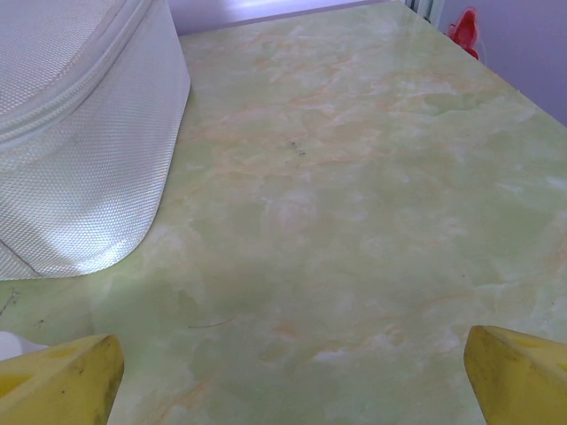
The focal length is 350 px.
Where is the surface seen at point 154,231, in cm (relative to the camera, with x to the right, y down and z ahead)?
(-7.6, 1.1, 20.0)

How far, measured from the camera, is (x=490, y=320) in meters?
0.15

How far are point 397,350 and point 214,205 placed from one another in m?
0.13

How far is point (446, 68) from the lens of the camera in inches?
11.71

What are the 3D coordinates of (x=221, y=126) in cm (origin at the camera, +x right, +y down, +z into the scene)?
(-4.9, -6.6, 26.2)

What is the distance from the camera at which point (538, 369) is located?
67 millimetres

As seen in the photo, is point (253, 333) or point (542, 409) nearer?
point (542, 409)

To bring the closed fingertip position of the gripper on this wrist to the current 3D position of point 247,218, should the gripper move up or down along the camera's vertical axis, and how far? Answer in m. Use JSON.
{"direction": "up", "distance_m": 0.033}

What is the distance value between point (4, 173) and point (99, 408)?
0.10 meters

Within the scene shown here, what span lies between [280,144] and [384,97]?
9.8 centimetres

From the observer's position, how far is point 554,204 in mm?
195

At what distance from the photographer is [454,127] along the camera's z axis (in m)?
0.24

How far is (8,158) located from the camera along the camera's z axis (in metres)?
0.13

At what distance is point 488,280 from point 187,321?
0.15m

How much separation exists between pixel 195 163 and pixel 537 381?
21.3 centimetres

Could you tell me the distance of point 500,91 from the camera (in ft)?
0.89

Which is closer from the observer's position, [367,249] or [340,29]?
[367,249]

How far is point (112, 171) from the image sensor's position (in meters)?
0.16

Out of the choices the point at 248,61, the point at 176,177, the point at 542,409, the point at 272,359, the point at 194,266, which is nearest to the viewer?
the point at 542,409

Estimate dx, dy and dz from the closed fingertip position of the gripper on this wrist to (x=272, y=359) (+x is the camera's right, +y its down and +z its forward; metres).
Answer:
(-0.008, 0.028, 0.057)

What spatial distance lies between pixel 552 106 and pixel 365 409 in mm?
305

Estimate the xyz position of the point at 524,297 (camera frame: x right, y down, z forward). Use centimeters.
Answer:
(11.3, 4.0, 16.1)

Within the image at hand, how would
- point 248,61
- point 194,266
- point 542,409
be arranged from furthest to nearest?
point 248,61 → point 194,266 → point 542,409

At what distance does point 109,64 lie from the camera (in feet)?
0.52

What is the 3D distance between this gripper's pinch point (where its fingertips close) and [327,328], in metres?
0.07

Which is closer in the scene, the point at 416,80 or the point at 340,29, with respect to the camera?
the point at 416,80

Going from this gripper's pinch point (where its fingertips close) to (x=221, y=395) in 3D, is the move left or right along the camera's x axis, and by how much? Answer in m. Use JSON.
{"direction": "left", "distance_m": 0.029}
